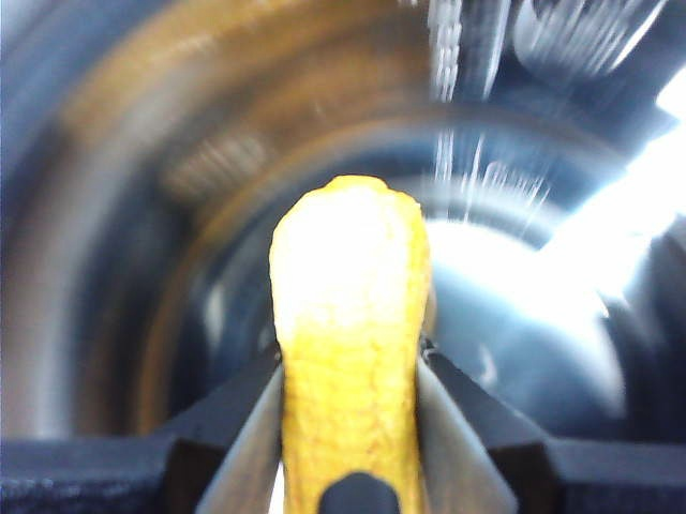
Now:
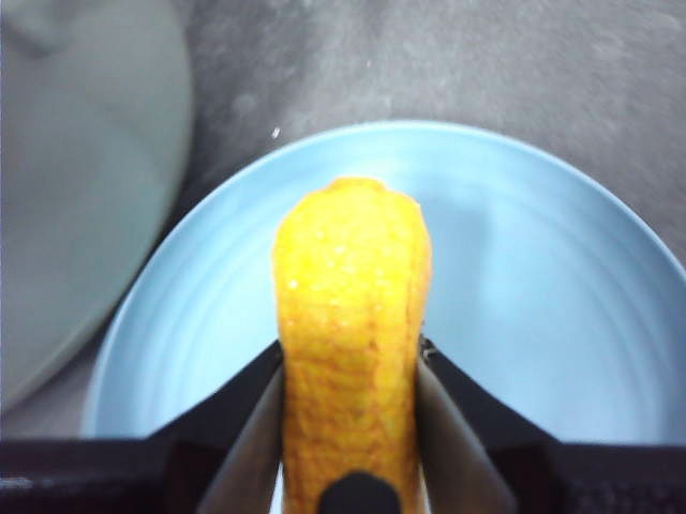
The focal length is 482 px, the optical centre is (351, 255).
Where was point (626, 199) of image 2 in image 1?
out of view
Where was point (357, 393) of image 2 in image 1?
moved
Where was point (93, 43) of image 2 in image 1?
out of view
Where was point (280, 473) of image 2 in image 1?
moved
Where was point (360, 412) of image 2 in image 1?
moved
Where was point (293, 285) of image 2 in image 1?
moved
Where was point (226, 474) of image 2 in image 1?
on the gripper
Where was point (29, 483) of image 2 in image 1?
on the gripper
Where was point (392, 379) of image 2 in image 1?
moved
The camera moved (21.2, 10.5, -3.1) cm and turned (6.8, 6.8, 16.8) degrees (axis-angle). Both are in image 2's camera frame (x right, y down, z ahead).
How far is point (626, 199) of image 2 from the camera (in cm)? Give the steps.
In image 1: out of view, so can't triangulate
Depth by eye ≈ 18.4 cm
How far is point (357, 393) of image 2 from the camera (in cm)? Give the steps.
In image 1: it moved, so can't triangulate
Depth by eye ≈ 9.9 cm
